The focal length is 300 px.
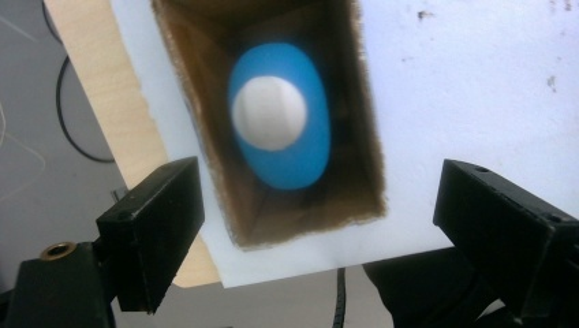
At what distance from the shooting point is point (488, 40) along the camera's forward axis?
284 mm

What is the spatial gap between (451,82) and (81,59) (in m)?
0.417

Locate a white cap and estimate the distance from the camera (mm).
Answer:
[269,114], 125 mm

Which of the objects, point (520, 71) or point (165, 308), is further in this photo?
point (165, 308)

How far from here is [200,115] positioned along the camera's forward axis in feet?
0.551

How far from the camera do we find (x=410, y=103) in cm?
30.7

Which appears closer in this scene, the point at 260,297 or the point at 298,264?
the point at 298,264

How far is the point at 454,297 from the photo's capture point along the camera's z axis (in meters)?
0.456

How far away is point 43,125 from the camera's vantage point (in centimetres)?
107.9

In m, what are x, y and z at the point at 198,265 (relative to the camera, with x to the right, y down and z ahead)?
(-0.121, 0.134, 0.391)

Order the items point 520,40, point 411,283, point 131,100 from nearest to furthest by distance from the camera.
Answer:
point 520,40, point 131,100, point 411,283

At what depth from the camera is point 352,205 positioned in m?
0.191

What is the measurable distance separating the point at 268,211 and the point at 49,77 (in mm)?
1199

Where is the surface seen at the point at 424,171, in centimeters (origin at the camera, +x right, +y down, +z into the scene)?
(14.7, 0.8, 32.5)

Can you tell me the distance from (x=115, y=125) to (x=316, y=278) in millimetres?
940

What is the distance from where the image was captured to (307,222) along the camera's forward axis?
193 millimetres

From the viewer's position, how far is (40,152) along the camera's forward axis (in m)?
1.111

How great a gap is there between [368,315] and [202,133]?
1223mm
